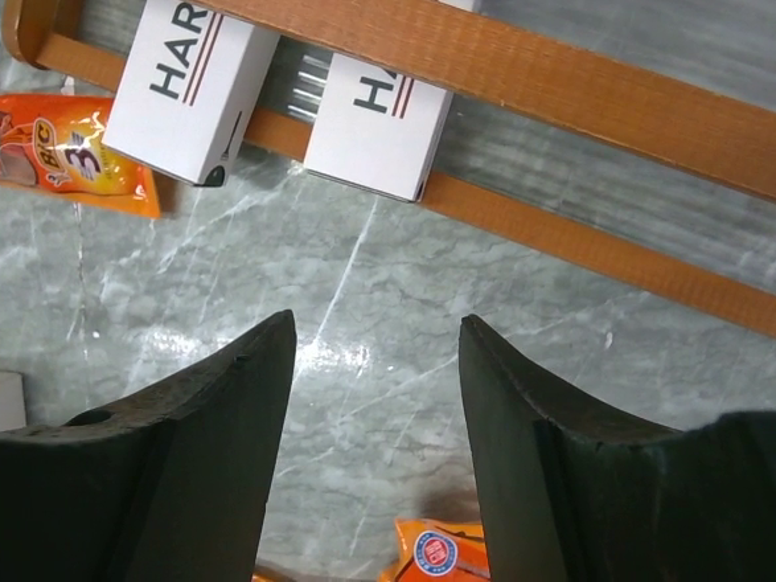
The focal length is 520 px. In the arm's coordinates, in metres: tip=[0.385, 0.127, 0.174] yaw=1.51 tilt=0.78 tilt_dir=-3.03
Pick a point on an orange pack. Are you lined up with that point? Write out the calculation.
Orange pack: at (33, 142)
Where the gripper would land if lowered vertically: (433, 263)
Error right in the image ≈ -0.234 m
Error up in the image ≈ 0.072 m
Image right, in the arm's axes = (cos(yaw), sin(yaw)) = (cos(1.51), sin(1.51)) = (0.061, 0.998)
Image up, in the arm's axes = (-sin(yaw), cos(yaw)) = (-0.998, 0.061)
Move = error right × image right + error up × image up = -0.234 × (0.061, 0.998) + 0.072 × (-0.998, 0.061) = (-0.086, -0.229) m
Goal = tip + move = (0.385, 0.127) + (-0.086, -0.229) = (0.299, -0.102) m
Length of the move = √((-0.086)² + (-0.229)²) = 0.245 m
Lined up (within 0.02 m)? 0.245 ≥ 0.02, so no
